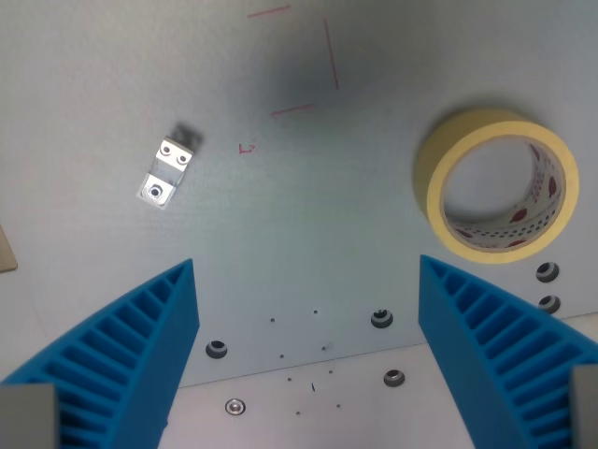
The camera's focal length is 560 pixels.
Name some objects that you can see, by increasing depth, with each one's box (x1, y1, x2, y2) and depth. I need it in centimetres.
yellow masking tape roll: [414, 109, 579, 264]; 38.9 cm
brown wooden piece: [0, 227, 18, 272]; 43.9 cm

